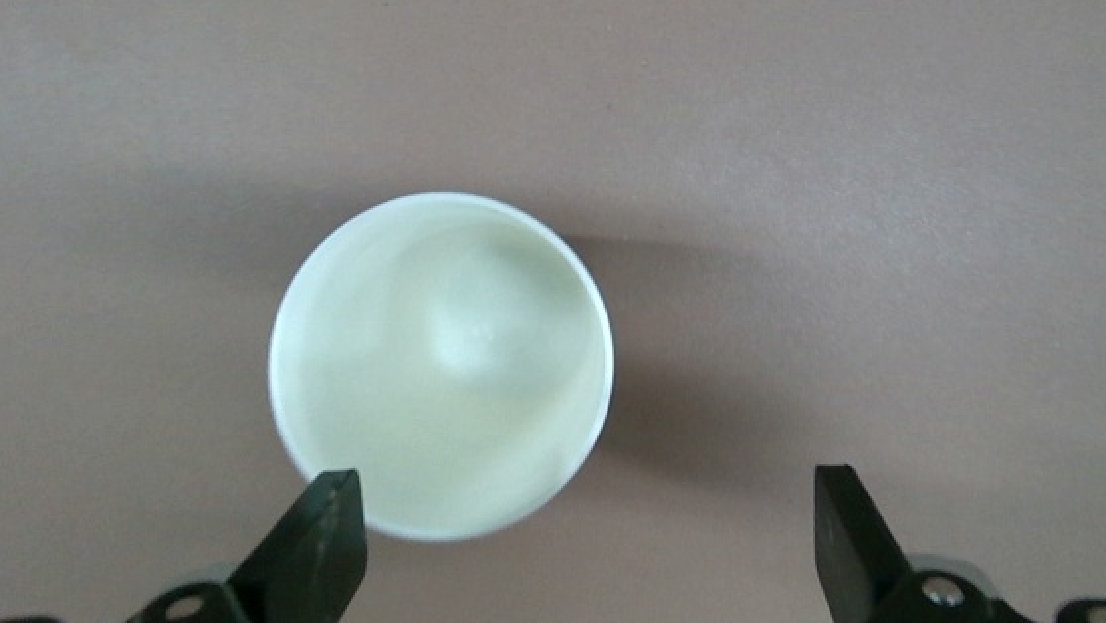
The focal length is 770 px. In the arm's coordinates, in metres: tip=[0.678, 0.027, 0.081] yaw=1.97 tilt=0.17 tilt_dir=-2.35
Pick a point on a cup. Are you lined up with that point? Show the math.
Cup: pixel (442, 340)
Going straight down, the gripper lands at: (620, 396)
Gap right in the image ≈ -0.055 m
Gap up in the image ≈ 0.019 m
Image right, in the arm's axes = (cos(yaw), sin(yaw)) = (cos(1.97), sin(1.97)) = (-0.389, 0.921)
Image up, in the arm's axes = (-sin(yaw), cos(yaw)) = (-0.921, -0.389)
Move = gap right × image right + gap up × image up = -0.055 × (-0.389, 0.921) + 0.019 × (-0.921, -0.389) = (0.004, -0.058) m
Target = tip + move = (0.678, 0.027) + (0.004, -0.058) = (0.682, -0.031) m
Distance to move = √(0.004² + (-0.058)²) = 0.058 m
Lined up (within 0.02 m)? 0.058 ≥ 0.02, so no
